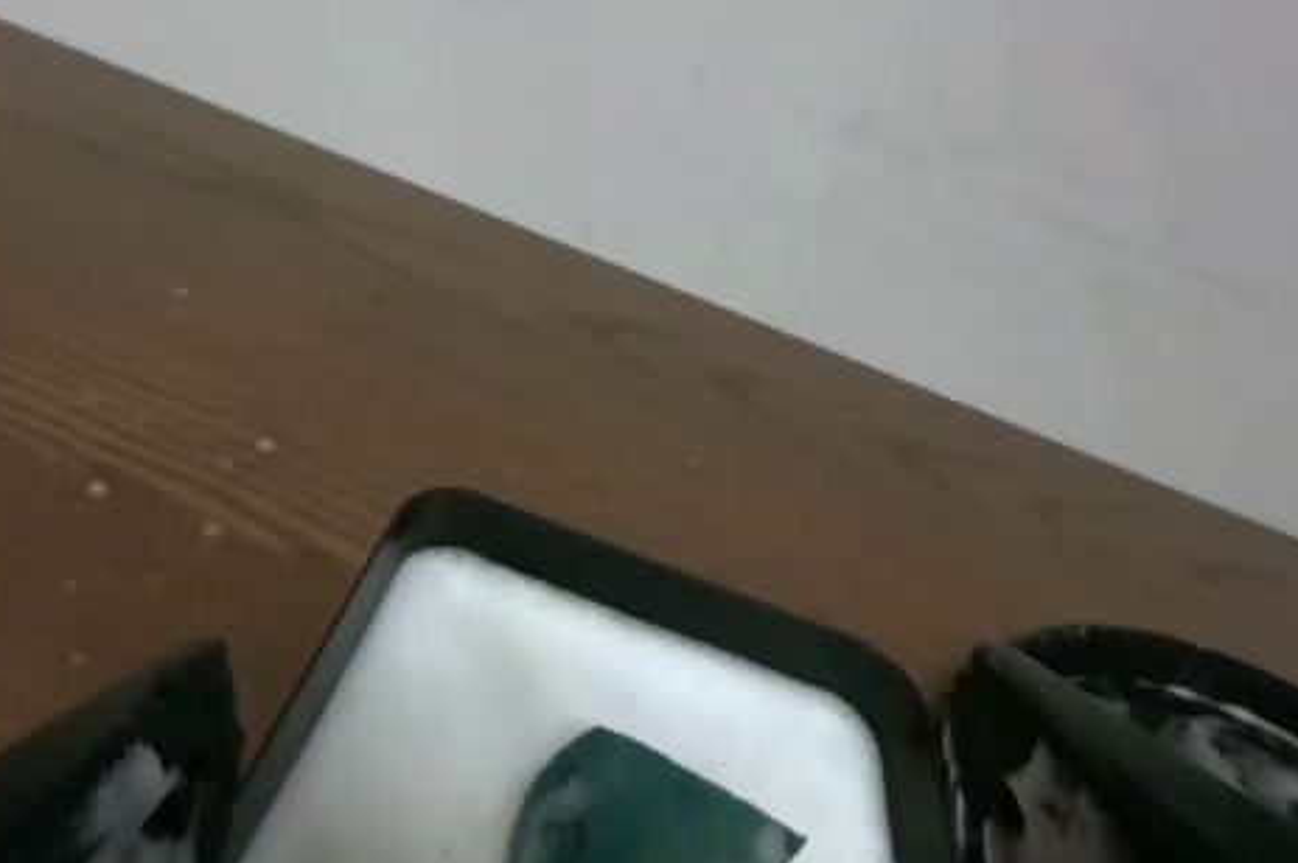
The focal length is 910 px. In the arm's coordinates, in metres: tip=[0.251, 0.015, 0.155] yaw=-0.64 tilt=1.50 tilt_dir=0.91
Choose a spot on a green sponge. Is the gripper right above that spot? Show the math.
Green sponge: pixel (626, 813)
Where the gripper would land: below the picture
Error right in the picture ≈ 0.058 m
Error up in the picture ≈ 0.083 m
Picture right, in the arm's axes = (cos(yaw), sin(yaw)) = (cos(-0.64), sin(-0.64)) = (0.802, -0.597)
Picture up, in the arm's axes = (-sin(yaw), cos(yaw)) = (0.597, 0.802)
Move = error right · picture right + error up · picture up = 0.058 · (0.802, -0.597) + 0.083 · (0.597, 0.802) = (0.096, 0.032) m
New position = tip + move = (0.251, 0.015) + (0.096, 0.032) = (0.347, 0.047) m
Distance to move = √(0.096² + 0.032²) = 0.101 m
Lined up (within 0.02 m)? 0.101 ≥ 0.02, so no
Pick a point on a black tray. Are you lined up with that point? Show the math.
Black tray: pixel (458, 519)
Where the gripper would land: below the picture
Error right in the picture ≈ -0.002 m
Error up in the picture ≈ 0.182 m
Picture right, in the arm's axes = (cos(yaw), sin(yaw)) = (cos(-0.64), sin(-0.64)) = (0.802, -0.597)
Picture up, in the arm's axes = (-sin(yaw), cos(yaw)) = (0.597, 0.802)
Move = error right · picture right + error up · picture up = -0.002 · (0.802, -0.597) + 0.182 · (0.597, 0.802) = (0.107, 0.147) m
New position = tip + move = (0.251, 0.015) + (0.107, 0.147) = (0.358, 0.162) m
Distance to move = √(0.107² + 0.147²) = 0.182 m
Lined up (within 0.02 m)? 0.182 ≥ 0.02, so no
